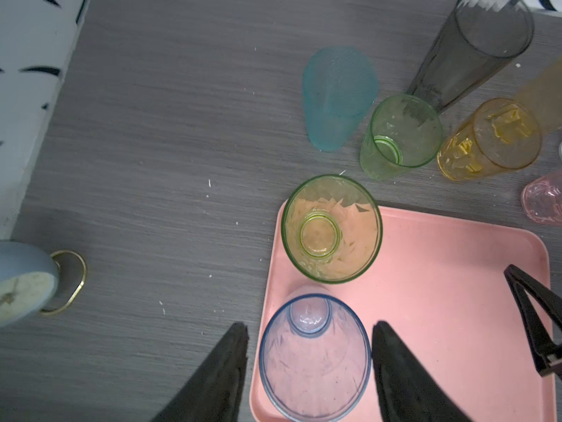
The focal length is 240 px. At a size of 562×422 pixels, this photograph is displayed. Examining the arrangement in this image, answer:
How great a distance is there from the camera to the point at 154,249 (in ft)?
1.122

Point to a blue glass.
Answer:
(314, 358)

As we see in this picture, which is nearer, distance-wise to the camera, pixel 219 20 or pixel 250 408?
pixel 250 408

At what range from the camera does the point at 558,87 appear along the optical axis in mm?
233

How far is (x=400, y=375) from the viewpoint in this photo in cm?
6.8

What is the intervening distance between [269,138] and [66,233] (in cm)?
29.9

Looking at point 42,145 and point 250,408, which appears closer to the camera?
point 250,408

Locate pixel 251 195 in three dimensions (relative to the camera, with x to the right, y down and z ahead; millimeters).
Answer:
(-40, -22, 344)

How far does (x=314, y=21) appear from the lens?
0.379 metres

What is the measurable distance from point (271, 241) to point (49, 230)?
297 millimetres

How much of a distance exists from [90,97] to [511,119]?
1.906 feet

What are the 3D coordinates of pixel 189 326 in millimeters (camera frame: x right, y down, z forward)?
(-116, 139, 325)

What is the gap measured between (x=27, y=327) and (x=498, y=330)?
0.610 m

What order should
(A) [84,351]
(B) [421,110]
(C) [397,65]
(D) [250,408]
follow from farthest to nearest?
1. (C) [397,65]
2. (A) [84,351]
3. (D) [250,408]
4. (B) [421,110]

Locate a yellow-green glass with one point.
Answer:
(331, 228)

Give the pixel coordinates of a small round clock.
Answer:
(6, 288)

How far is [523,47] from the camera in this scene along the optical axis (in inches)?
8.04

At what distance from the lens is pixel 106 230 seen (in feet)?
1.148

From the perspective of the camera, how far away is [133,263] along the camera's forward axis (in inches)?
13.44

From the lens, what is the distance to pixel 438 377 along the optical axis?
0.291m
